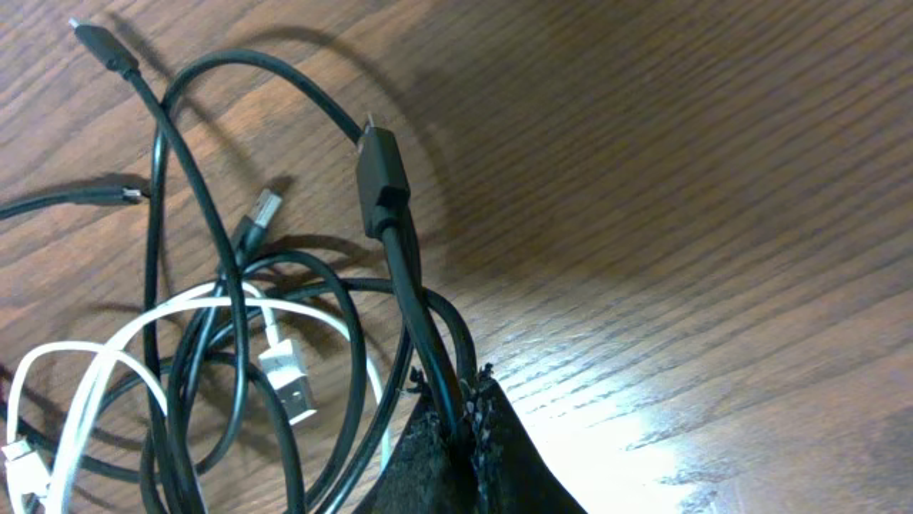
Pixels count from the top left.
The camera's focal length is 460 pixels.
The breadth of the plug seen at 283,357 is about 1.4 cm.
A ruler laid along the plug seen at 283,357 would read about 2.9 cm.
